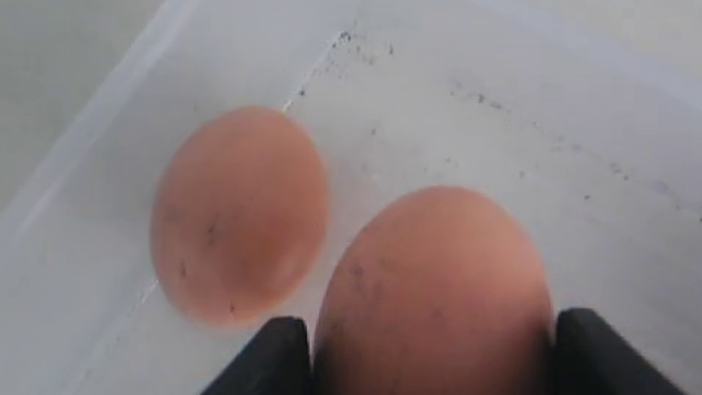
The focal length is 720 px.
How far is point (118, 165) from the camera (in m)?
0.23
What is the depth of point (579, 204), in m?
0.20
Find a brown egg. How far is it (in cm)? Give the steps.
Position in the image: (433, 334)
Opposite edges: (316, 350), (547, 364)
Apparent size = sqrt((547 - 316)^2 + (364 - 350)^2) = 231 px
Physical size: about 3.6 cm
Depth = focal length * physical size / apparent size = 720 * 3.6 / 231 = 11.2 cm
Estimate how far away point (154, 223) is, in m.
0.18
